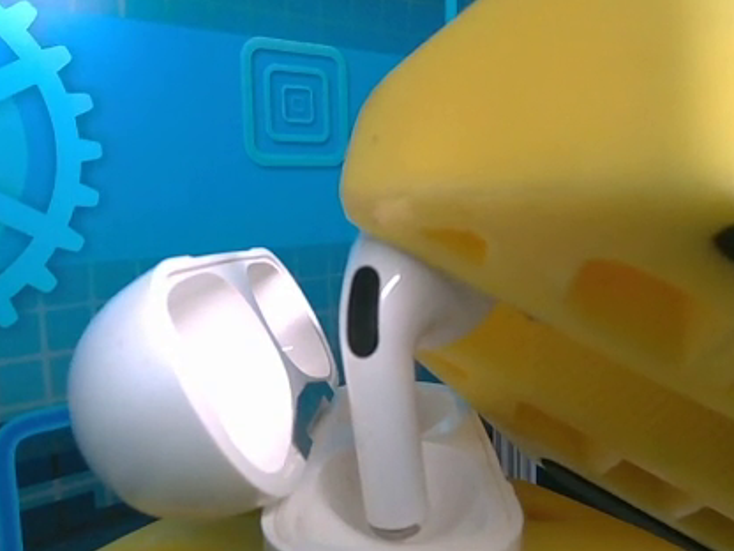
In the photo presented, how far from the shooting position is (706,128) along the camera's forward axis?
36mm

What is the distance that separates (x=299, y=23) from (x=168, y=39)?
13.1cm

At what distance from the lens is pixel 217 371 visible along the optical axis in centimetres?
6.3

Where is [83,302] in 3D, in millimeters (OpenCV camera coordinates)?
(-220, 21, 539)

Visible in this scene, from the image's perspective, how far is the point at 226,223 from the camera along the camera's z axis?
1.996 feet

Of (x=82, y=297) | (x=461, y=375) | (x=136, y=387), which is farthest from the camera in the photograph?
(x=82, y=297)

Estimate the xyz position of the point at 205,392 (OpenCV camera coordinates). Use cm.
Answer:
(-1.3, 1.0, 5.7)

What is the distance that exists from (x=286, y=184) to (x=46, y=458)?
30.3 cm

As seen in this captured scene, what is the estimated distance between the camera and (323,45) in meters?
0.657

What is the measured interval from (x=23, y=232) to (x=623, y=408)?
0.522 m

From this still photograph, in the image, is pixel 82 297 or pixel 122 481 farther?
pixel 82 297

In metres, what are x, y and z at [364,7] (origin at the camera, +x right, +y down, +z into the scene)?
(-0.002, -0.267, 0.683)

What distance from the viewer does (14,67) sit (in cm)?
49.9

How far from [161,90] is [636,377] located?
1.823 feet

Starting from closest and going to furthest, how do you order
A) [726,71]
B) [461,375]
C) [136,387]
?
[726,71]
[136,387]
[461,375]

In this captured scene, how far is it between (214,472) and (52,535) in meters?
0.560

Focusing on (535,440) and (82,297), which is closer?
(535,440)

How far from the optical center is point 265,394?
0.066 metres

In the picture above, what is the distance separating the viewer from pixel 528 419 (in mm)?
84

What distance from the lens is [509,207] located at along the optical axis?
46 mm

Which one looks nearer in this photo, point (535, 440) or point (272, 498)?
point (272, 498)

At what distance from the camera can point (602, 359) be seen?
0.237 feet
